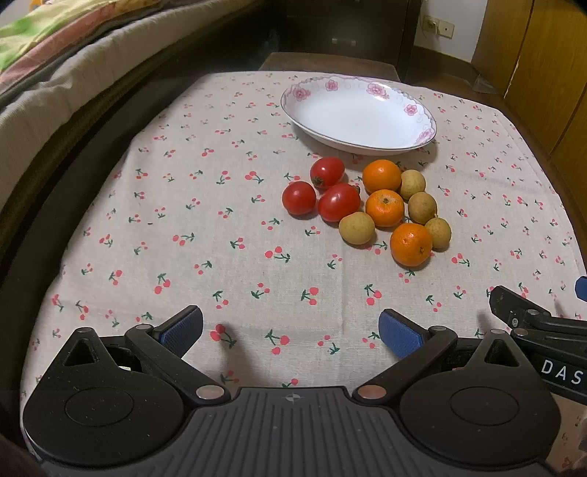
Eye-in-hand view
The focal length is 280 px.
Depth of the red tomato located at 341,199 from the viewer, in millimetres? Roughly is fine. Leave out the unit.

214

Where along the depth axis is the plate located at 355,115, counting from the camera, in millimetres? Roughly is fine. Leave out the unit.

319

How wide should I open the fingers to get around the smaller tan-yellow fruit located at 355,227, in millimetres? Roughly is fine. Leave out the unit.

28

Which lies at the greater depth: the cherry-print cloth located at 188,222 or the orange fruit located at 410,242?

cherry-print cloth

